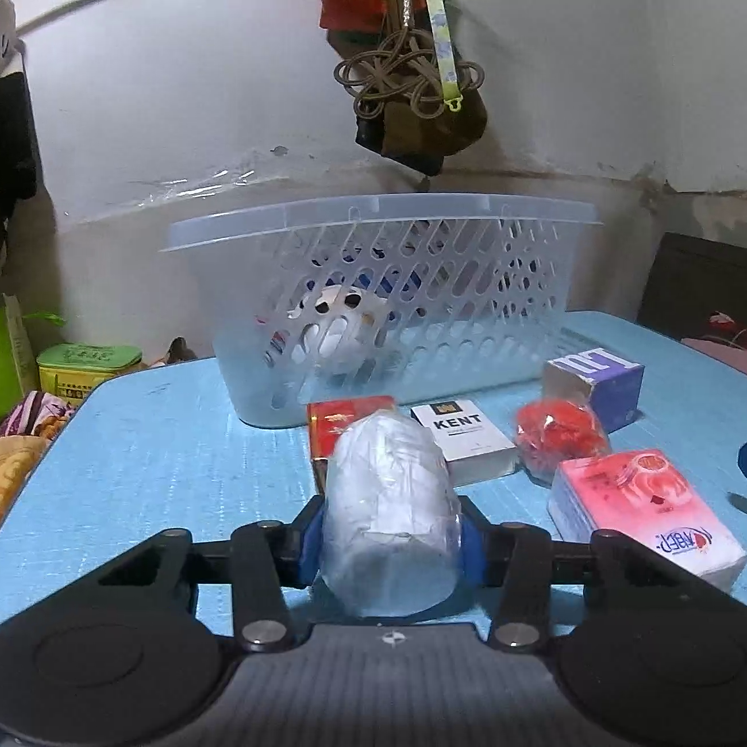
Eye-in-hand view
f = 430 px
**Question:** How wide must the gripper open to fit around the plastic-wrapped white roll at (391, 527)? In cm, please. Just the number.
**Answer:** 4.1

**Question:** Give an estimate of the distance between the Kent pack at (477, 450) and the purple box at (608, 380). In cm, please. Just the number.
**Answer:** 8.5

